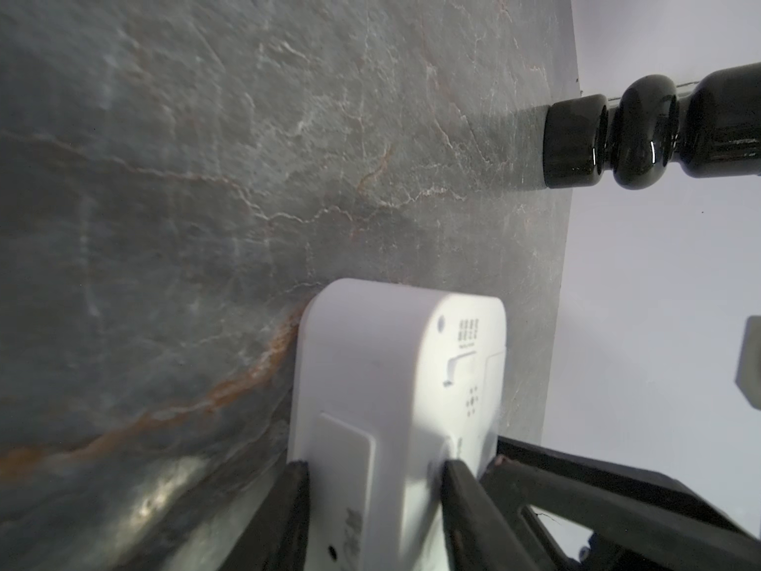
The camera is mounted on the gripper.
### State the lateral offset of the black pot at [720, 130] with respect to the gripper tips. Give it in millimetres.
right: 311 mm

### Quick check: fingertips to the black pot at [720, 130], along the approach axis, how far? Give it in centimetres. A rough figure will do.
~26 cm

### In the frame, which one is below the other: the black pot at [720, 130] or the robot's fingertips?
the robot's fingertips

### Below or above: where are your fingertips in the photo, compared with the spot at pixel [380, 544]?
above

